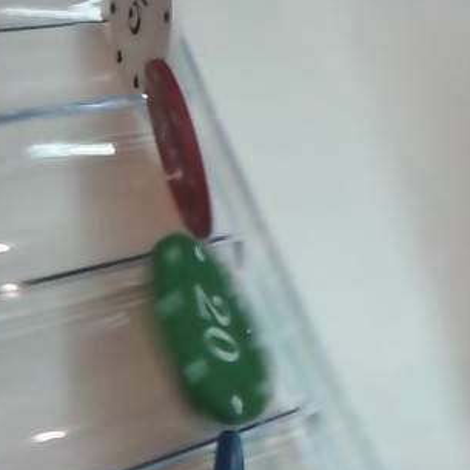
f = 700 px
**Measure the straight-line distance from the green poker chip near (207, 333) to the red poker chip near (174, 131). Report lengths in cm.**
They're about 4.1 cm apart.

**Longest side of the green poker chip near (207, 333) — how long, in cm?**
3.7 cm.

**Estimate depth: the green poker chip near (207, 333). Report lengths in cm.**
Estimated at 13.0 cm.

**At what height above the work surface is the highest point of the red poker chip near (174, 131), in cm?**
Its top is 3.6 cm up.

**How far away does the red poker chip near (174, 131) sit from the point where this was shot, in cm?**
13.8 cm.

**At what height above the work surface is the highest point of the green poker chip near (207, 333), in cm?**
It reaches 2.7 cm.

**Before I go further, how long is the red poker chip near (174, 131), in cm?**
Approximately 3.8 cm.

